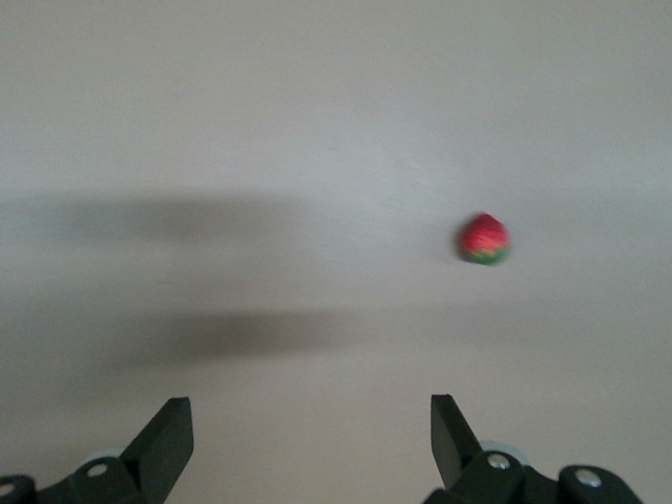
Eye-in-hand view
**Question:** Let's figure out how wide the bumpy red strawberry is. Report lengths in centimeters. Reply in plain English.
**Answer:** The span of the bumpy red strawberry from edge to edge is 3.4 cm.

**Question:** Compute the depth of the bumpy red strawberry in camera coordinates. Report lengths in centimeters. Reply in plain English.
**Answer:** In this image, the depth of the bumpy red strawberry is roughly 28.5 cm.

